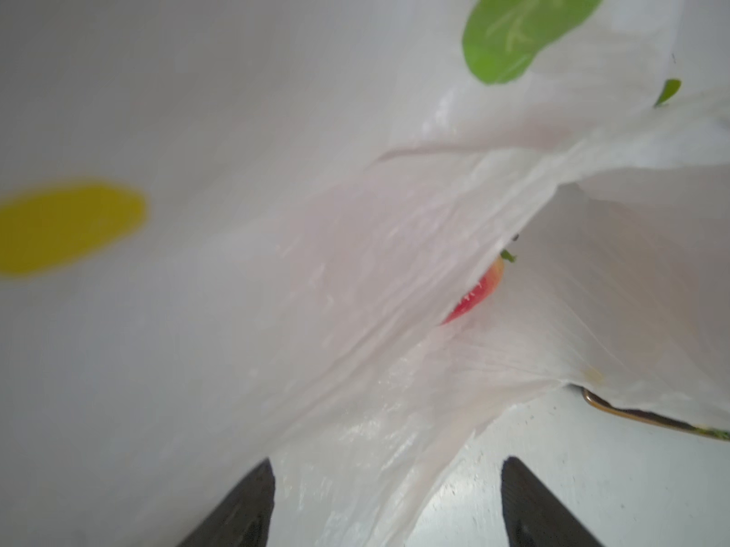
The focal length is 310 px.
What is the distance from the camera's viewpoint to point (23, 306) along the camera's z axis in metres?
0.157

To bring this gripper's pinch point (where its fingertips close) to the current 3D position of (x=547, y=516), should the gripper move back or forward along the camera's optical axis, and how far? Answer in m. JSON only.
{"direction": "back", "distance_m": 0.026}

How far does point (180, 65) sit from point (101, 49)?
0.039m

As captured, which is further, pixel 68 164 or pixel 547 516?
pixel 68 164

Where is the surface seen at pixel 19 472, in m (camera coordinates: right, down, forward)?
(-0.157, 0.084, 0.141)

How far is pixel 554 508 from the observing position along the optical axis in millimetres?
67

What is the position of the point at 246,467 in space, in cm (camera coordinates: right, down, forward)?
(-6.3, 9.8, 16.2)

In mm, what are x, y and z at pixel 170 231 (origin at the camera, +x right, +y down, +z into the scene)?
(-109, -21, 180)

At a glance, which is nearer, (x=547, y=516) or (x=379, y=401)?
(x=547, y=516)

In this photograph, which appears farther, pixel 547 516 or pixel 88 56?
pixel 88 56

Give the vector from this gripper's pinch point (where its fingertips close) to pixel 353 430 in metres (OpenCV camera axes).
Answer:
(-0.009, 0.031, 0.089)

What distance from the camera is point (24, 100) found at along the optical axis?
178 millimetres

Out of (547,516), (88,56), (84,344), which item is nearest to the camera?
(547,516)

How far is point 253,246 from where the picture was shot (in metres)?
0.190

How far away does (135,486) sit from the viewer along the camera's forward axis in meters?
0.149

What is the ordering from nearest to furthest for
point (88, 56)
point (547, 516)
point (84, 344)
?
point (547, 516)
point (84, 344)
point (88, 56)

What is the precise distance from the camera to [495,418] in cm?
20.1

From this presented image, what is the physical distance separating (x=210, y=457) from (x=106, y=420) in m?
0.052

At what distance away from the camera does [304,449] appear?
0.170m

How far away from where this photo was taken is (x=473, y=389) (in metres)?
0.201

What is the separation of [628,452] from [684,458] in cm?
6.4

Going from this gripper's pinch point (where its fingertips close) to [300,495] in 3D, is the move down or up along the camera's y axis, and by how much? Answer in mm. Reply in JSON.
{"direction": "down", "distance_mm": 58}

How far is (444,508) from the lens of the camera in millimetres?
181

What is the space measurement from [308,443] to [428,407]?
3.01 inches

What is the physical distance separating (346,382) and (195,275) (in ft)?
0.341

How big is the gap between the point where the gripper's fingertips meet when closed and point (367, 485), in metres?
0.102

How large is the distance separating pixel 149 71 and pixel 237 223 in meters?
0.100
